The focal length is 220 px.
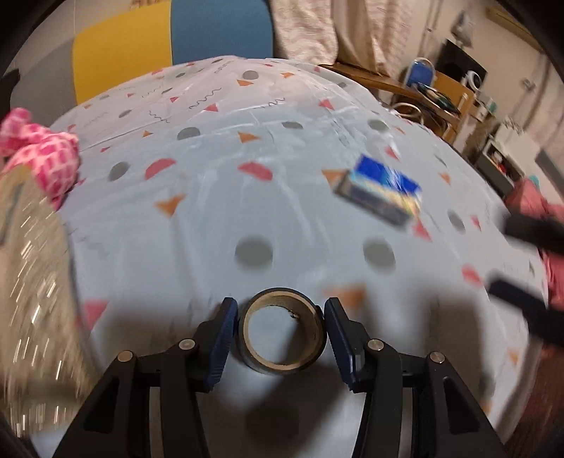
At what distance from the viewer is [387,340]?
0.12 metres

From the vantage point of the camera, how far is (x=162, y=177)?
0.18 meters

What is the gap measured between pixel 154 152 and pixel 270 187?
151 mm

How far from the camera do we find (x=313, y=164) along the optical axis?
8.44 inches

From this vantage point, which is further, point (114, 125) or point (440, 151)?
point (440, 151)

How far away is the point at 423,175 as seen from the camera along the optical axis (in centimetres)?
23.9

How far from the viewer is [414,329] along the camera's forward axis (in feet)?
0.41

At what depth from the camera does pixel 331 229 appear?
6.63 inches

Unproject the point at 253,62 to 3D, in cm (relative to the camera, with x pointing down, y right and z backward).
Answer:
(-40.9, -5.8, -35.2)

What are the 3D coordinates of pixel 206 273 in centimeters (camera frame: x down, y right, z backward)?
(1.9, -4.9, -13.7)

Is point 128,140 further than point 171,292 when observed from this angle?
Yes

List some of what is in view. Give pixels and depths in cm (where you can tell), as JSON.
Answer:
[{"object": "woven container", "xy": [31, 267]}, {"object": "blue Tempo tissue pack", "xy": [379, 193], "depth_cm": 16.9}, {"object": "patterned tablecloth", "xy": [211, 197], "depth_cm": 17.3}, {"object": "pink checked plush toy", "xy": [42, 155]}]

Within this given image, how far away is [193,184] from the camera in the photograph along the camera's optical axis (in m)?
0.18

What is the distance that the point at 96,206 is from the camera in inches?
6.14

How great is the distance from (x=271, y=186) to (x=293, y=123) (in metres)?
0.14

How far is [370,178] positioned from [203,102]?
28.2cm

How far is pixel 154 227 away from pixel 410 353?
8.30 inches

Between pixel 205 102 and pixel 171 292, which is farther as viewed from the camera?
pixel 205 102
